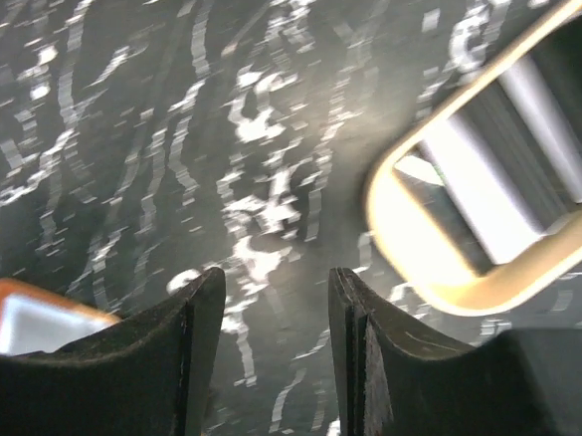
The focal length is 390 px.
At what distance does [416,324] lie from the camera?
0.087 m

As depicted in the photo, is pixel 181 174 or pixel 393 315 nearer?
pixel 393 315

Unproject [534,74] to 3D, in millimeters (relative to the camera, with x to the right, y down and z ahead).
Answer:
(128, -75, 203)

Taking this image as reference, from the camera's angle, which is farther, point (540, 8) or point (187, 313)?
point (540, 8)

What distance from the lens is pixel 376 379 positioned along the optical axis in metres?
0.076

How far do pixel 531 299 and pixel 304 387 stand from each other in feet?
0.520

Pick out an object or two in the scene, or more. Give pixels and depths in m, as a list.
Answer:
- credit cards [476, 196]: 0.221 m
- tray [401, 256]: 0.242 m

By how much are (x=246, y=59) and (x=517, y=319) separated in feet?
0.765

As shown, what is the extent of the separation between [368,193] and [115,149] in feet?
0.524

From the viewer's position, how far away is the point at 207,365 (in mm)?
118

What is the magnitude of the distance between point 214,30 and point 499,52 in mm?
164

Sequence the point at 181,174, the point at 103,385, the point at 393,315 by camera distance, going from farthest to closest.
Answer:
the point at 181,174 > the point at 393,315 > the point at 103,385

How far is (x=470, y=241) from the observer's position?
0.234 meters

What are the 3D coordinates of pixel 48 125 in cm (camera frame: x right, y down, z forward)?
(-15.3, -5.8, 24.8)

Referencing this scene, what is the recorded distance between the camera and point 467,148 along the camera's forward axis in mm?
215

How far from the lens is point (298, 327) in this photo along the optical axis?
0.257 metres

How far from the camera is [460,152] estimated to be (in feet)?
0.710

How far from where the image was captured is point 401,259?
9.52 inches
